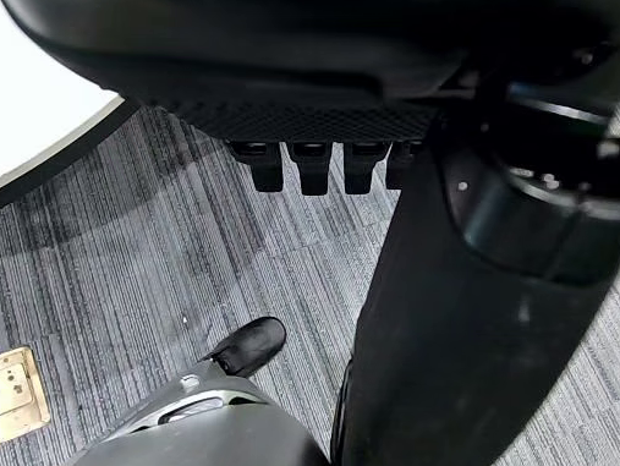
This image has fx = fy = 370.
Relative to the camera, the point at (170, 278) sits at a depth of 62.8 cm.
Relative to the camera, the point at (409, 367) sits at a depth of 6.3 cm.
Relative to the camera, the point at (340, 425) sits at a depth of 9.2 cm.
Relative to the camera, the point at (208, 116) sits at a depth of 7.4 cm.
Relative to the camera, the point at (143, 374) sits at a depth of 58.5 cm.
Relative to the camera, the point at (417, 417) sits at a depth of 6.6 cm.
Looking through the camera, the point at (53, 366) is about 57.9 cm away.
